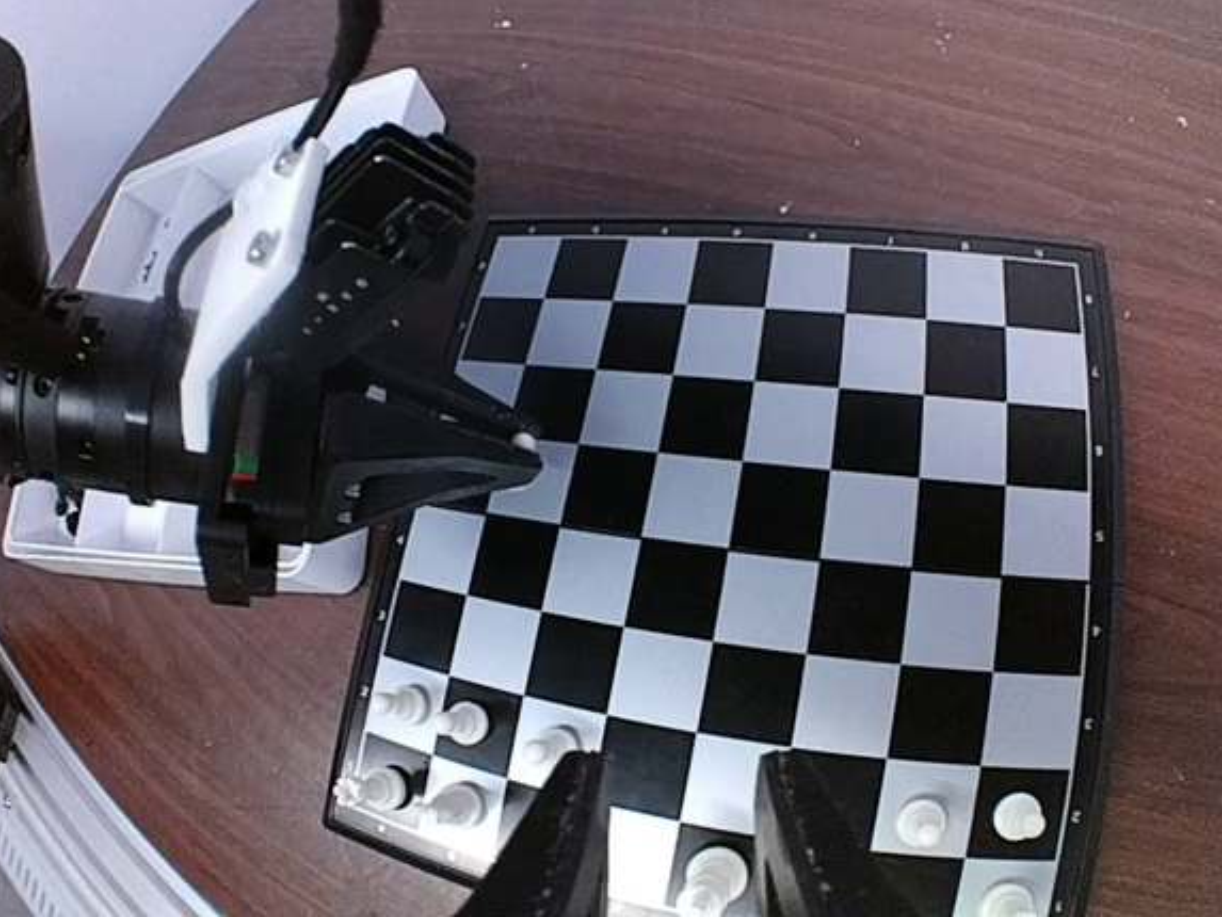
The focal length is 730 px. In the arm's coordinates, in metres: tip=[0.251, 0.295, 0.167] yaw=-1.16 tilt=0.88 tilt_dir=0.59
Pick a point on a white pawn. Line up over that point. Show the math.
White pawn: at (717, 873)
Spot straight below the gripper: (781, 747)
Error right in the picture ≈ -0.018 m
Error up in the picture ≈ -0.040 m
Picture right, in the arm's axes = (cos(yaw), sin(yaw)) = (cos(-1.16), sin(-1.16)) = (0.399, -0.917)
Picture up, in the arm's axes = (-sin(yaw), cos(yaw)) = (0.917, 0.399)
Move = error right * picture right + error up * picture up = -0.018 * (0.399, -0.917) + (-0.040) * (0.917, 0.399) = (-0.044, 0.001) m
New position = tip + move = (0.251, 0.295) + (-0.044, 0.001) = (0.207, 0.296) m
Distance to move = sqrt((-0.044)^2 + 0.001^2) = 0.044 m
Lined up before the move (within 0.02 m)? 0.044 >= 0.02, so no
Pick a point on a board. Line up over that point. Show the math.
Board: at (817, 523)
Spot straight below the gripper: (781, 747)
Error right in the picture ≈ 0.018 m
Error up in the picture ≈ 0.076 m
Picture right, in the arm's axes = (cos(yaw), sin(yaw)) = (cos(-1.16), sin(-1.16)) = (0.399, -0.917)
Picture up, in the arm's axes = (-sin(yaw), cos(yaw)) = (0.917, 0.399)
Move = error right * picture right + error up * picture up = 0.018 * (0.399, -0.917) + 0.076 * (0.917, 0.399) = (0.077, 0.014) m
New position = tip + move = (0.251, 0.295) + (0.077, 0.014) = (0.328, 0.309) m
Distance to move = sqrt(0.077^2 + 0.014^2) = 0.078 m
Lined up before the move (within 0.02 m)? 0.078 >= 0.02, so no
